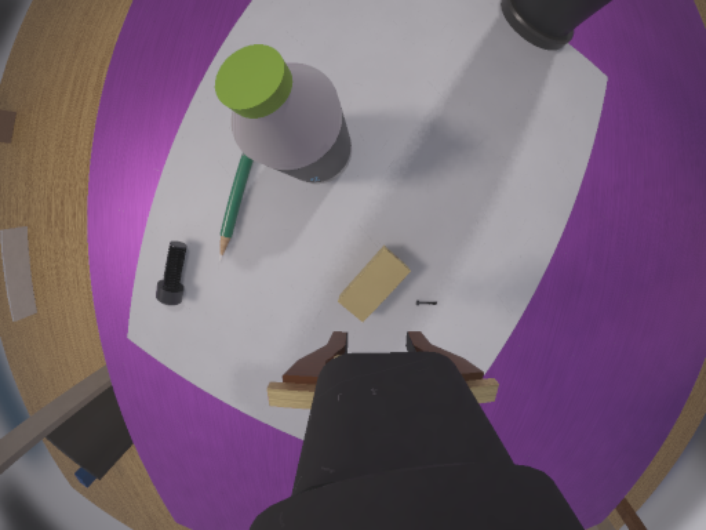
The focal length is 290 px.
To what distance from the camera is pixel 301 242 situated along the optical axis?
26.3 cm

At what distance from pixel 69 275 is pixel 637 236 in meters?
2.490

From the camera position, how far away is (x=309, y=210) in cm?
25.7

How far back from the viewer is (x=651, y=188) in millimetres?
223

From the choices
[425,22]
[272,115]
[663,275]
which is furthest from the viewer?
[663,275]

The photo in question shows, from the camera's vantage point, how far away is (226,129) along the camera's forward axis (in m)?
0.247

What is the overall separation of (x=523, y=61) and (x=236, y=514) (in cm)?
78.7

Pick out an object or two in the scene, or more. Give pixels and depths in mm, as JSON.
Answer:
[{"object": "bolt", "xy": [173, 273], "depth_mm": 254}, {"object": "block", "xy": [374, 283], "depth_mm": 242}, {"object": "bottle", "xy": [293, 122], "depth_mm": 119}, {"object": "marker", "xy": [235, 202], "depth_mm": 248}]

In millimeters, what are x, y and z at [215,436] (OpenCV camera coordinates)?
(-188, 236, 320)

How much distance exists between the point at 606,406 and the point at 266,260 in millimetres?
512

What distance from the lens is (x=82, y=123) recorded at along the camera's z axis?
43.19 inches

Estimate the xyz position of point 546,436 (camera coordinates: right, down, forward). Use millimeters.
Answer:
(272, 241, 294)

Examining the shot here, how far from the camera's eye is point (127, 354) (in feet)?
1.006

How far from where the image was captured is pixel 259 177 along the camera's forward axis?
10.00 inches

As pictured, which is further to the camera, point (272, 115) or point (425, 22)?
point (425, 22)

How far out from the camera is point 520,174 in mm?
238

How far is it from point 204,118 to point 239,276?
169mm
